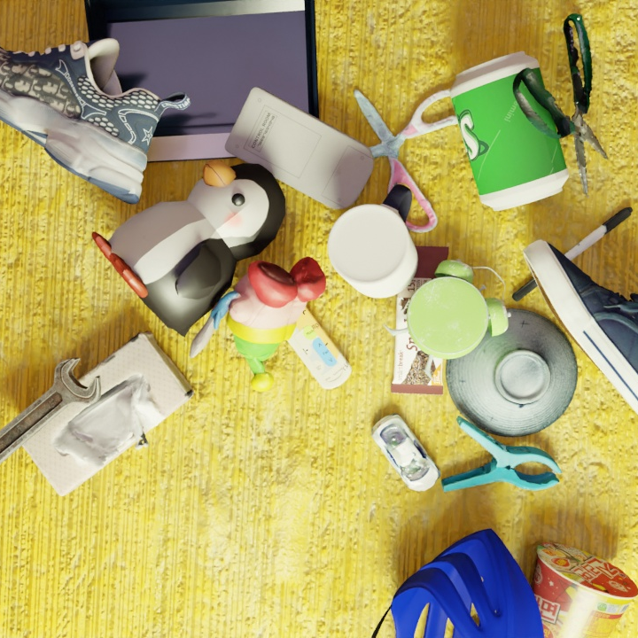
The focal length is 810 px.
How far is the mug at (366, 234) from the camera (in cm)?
81.7
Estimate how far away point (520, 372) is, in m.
0.805
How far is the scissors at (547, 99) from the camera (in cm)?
78.7
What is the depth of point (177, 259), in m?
0.765
